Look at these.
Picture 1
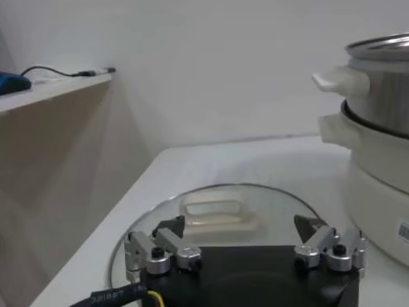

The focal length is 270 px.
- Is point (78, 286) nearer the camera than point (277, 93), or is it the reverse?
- point (78, 286)
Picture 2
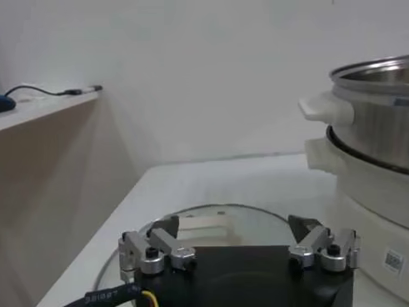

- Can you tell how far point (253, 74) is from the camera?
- 620 millimeters
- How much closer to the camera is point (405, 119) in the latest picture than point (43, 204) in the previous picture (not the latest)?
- 686 millimeters
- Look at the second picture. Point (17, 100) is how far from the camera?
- 620 millimeters
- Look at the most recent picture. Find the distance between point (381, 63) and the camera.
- 368 millimeters
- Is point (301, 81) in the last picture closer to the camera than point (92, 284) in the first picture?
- no
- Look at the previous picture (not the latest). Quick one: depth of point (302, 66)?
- 601 millimeters
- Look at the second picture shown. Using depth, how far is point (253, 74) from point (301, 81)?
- 110 millimeters
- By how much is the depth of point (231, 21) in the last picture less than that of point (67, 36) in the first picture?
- 95 millimeters
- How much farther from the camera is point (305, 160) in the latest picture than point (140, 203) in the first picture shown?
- 121 millimeters
